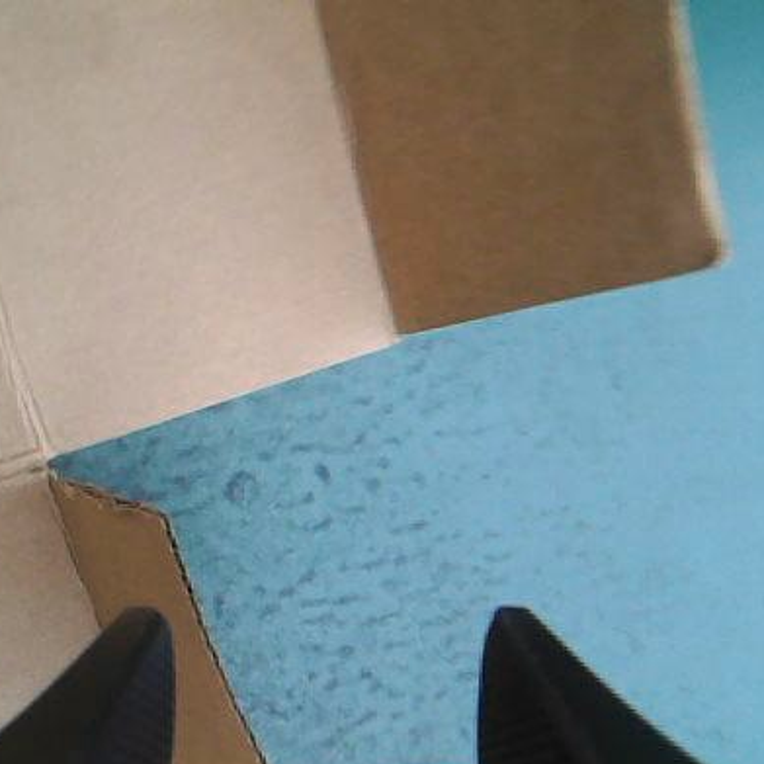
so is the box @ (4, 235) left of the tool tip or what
yes

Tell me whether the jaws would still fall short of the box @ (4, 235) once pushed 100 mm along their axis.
yes

